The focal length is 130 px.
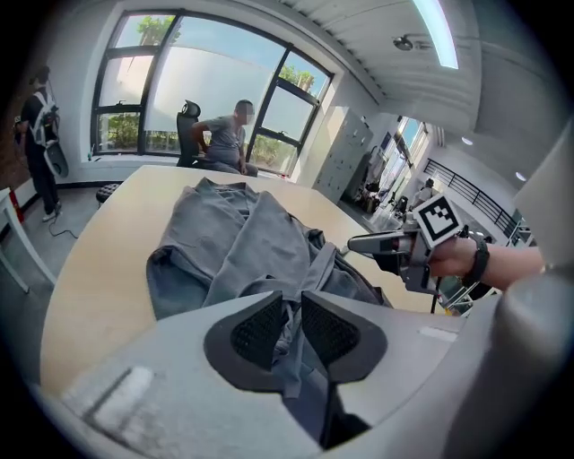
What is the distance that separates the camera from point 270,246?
0.29 metres

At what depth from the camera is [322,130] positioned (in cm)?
183.0

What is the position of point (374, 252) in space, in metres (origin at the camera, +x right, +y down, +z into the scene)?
(0.146, 0.046, 0.206)

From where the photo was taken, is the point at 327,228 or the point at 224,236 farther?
the point at 327,228

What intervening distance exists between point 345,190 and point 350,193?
0.395 feet

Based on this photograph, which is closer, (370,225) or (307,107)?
(307,107)

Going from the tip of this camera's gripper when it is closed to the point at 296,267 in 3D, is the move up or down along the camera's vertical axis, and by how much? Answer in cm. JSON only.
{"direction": "down", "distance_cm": 3.1}

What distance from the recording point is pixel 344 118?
150.7cm

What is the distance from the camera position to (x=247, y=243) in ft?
0.88

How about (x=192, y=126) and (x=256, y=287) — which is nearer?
(x=256, y=287)

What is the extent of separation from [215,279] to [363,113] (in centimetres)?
327.4

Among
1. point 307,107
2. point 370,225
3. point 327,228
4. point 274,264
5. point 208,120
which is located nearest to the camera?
point 274,264

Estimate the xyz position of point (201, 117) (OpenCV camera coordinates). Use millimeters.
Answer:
(-1193, -1479, 1364)

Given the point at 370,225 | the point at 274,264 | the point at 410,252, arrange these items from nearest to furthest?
the point at 410,252 < the point at 274,264 < the point at 370,225

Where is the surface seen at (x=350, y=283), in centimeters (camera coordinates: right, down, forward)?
(12.4, 11.7, 24.5)

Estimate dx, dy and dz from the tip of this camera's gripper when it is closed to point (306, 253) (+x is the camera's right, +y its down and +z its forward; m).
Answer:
(0.031, 0.008, 0.182)

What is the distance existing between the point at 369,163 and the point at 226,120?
9.255ft

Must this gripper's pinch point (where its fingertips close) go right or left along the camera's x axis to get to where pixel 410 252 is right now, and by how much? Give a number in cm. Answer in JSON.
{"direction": "right", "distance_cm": 18.4}

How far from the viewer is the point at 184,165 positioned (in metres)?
1.10

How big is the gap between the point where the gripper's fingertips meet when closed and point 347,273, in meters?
0.19

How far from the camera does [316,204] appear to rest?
0.66 m

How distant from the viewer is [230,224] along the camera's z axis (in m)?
0.29

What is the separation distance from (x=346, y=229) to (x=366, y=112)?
2944 mm

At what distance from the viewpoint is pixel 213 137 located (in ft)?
3.73

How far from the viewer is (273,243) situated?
0.30 m

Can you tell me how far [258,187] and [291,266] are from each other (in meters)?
0.43

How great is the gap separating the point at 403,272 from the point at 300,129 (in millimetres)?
2601
